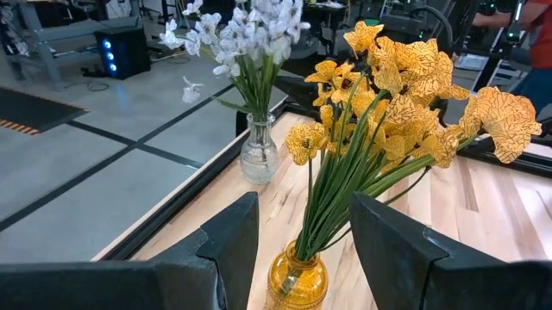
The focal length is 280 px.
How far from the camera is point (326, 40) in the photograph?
0.451 meters

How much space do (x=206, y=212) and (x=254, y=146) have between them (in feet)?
0.464

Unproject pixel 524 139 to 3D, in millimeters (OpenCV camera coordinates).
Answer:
(118, -9, 132)

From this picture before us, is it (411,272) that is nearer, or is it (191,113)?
(411,272)

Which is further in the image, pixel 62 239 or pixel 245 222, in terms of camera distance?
pixel 62 239

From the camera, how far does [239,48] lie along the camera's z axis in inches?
14.53

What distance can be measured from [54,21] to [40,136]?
4.843 ft

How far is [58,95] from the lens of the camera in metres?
2.661

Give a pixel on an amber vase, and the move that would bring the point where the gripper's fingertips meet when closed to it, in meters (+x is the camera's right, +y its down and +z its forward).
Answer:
[297,280], offset (0.008, 0.102, 0.165)

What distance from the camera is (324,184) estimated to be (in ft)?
0.710

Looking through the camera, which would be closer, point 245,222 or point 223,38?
point 245,222

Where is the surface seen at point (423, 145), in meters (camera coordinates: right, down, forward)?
(0.085, -0.008, 0.164)

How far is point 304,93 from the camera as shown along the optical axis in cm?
42.5

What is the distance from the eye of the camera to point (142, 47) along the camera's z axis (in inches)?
127.72

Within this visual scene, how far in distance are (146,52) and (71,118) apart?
1.359 metres

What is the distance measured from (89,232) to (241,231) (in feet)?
5.425

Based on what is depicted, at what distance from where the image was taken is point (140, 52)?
3.227 m

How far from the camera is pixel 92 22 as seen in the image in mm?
3008
